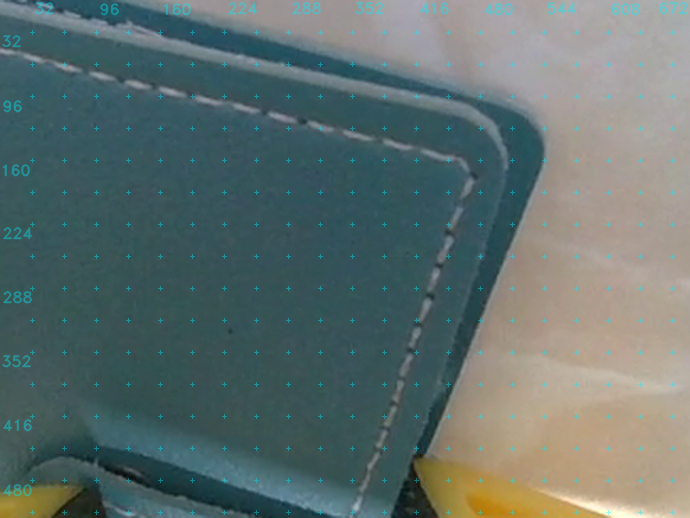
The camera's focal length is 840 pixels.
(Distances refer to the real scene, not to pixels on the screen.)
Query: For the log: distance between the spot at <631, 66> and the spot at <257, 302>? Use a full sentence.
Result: From the spot at <631, 66> to the spot at <257, 302> it is 1.6 inches.
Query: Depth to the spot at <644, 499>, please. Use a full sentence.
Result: The camera sees the spot at <644, 499> at a depth of 4.0 inches.
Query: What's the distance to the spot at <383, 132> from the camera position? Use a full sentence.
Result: The distance from the camera to the spot at <383, 132> is 2.7 inches.
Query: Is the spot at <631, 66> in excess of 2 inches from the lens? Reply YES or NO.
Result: YES.
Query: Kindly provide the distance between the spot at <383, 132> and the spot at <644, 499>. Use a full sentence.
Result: The distance from the spot at <383, 132> to the spot at <644, 499> is 2.2 inches.
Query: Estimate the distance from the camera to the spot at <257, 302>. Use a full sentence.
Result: From where the picture was taken, the spot at <257, 302> is about 3.0 inches away.
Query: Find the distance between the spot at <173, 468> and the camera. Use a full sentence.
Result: Relative to the camera, the spot at <173, 468> sits at a depth of 3.5 inches.
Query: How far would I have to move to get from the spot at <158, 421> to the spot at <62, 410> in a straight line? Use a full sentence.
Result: Between the spot at <158, 421> and the spot at <62, 410>, the distance is 0.4 inches.
